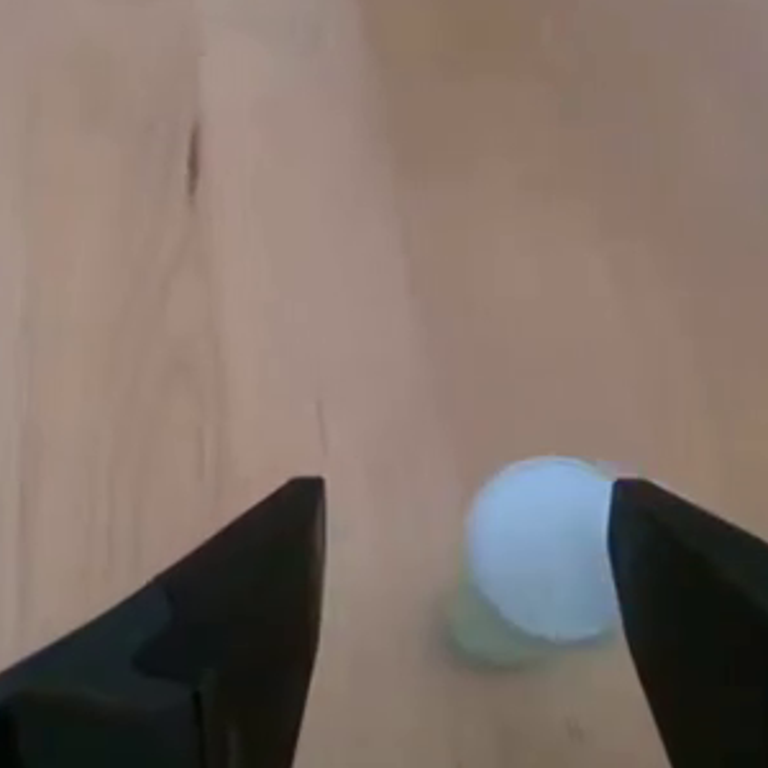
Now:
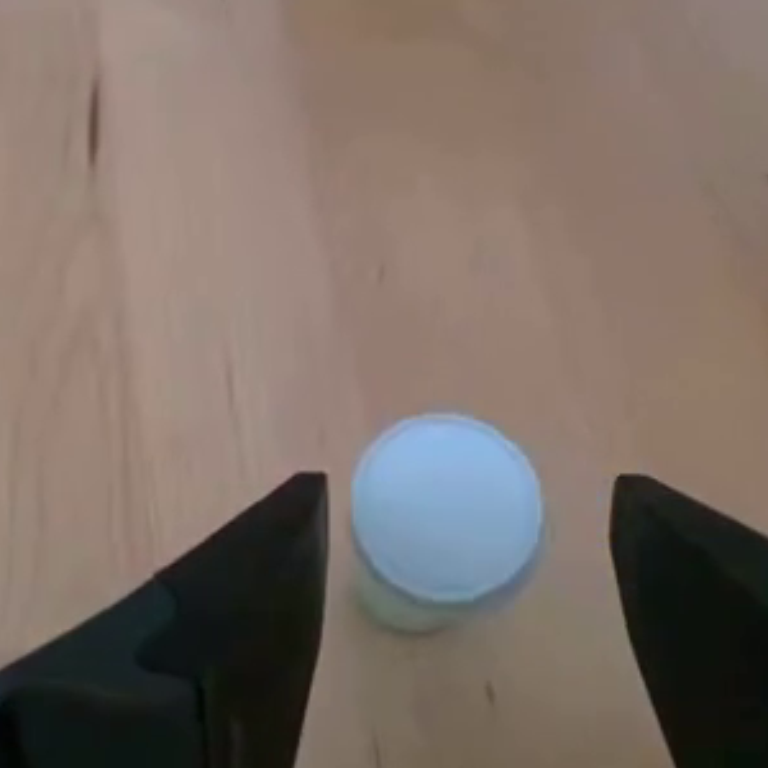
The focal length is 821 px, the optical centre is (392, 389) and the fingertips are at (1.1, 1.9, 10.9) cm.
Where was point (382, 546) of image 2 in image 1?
[492, 582]
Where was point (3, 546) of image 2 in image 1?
[101, 566]
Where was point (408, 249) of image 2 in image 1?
[490, 287]
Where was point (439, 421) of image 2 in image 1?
[547, 463]
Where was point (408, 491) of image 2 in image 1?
[516, 527]
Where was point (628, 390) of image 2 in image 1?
[711, 433]
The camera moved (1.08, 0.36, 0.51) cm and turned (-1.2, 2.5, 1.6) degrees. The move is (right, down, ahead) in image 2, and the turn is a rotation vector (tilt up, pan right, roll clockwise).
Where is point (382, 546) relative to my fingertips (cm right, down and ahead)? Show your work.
In image 1: (492, 582)
Lens distortion: small
Without the rotation = (492, 582) rotated by (1.2, -2.5, -1.6) degrees = (460, 561)
Parallax in x = 460 − 382 = 78 px
Pixels from centre = 460 − 392 = 68 px
Depth = (focal length × move right − pixels from centre × move ahead) / parallax = (821 × 1.08 − 68 × 0.51) / 78 = (886.68 − 34.68) / 78 = 852 / 78 = 10.9 cm
Right of the camera = (x − centre x) × depth / focal length = (382 − 392) × 10.9 / 821 = -0.1 cm
Down from the camera = (y − centre y) × depth / focal length = (546 − 389) × 10.9 / 821 = 2.1 cm
Offset = (right, down, depth) − fingertips = (-0.1, 2.1, 10.9) − (1.1, 1.9, 10.9) = (-1.2, 0.2, 0.0) cm
Between the fingers? yes
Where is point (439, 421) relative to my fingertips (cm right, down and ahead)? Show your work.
In image 1: (547, 463)
Lens distortion: small
Without the rotation = (547, 463) rotated by (1.2, -2.5, -1.6) degrees = (512, 441)
Parallax in x = 512 − 439 = 73 px
Pixels from centre = 512 − 392 = 120 px
Depth = (focal length × move right − pixels from centre × move ahead) / parallax = (821 × 1.08 − 120 × 0.51) / 73 = (886.68 − 61.2) / 73 = 825.48 / 73 = 11.3 cm
Right of the camera = (x − centre x) × depth / focal length = (439 − 392) × 11.3 / 821 = 0.6 cm
Down from the camera = (y − centre y) × depth / focal length = (421 − 389) × 11.3 / 821 = 0.4 cm
Offset = (right, down, depth) − fingertips = (0.6, 0.4, 11.3) − (1.1, 1.9, 10.9) = (-0.5, -1.5, 0.4) cm
Between the fingers? maybe
